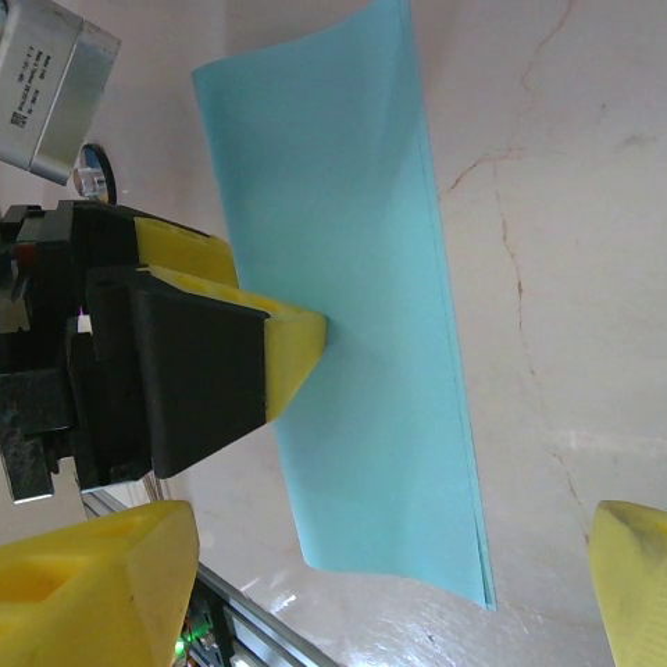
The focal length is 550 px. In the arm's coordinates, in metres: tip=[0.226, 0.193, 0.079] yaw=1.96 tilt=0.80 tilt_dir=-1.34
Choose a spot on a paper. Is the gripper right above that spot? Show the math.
Paper: at (316, 118)
Spot straight below the gripper: (586, 400)
Error right in the image: about -0.106 m
Error up in the image: about 0.068 m
Image right, in the arm's axes = (cos(yaw), sin(yaw)) = (cos(1.96), sin(1.96)) = (-0.379, 0.925)
Image up, in the arm's axes = (-sin(yaw), cos(yaw)) = (-0.925, -0.379)
Move = error right * image right + error up * image up = -0.106 * (-0.379, 0.925) + 0.068 * (-0.925, -0.379) = (-0.023, -0.124) m
Target = tip + move = (0.226, 0.193) + (-0.023, -0.124) = (0.203, 0.069) m
Distance to move = sqrt((-0.023)^2 + (-0.124)^2) = 0.126 m
Lined up (within 0.02 m)? 0.126 >= 0.02, so no
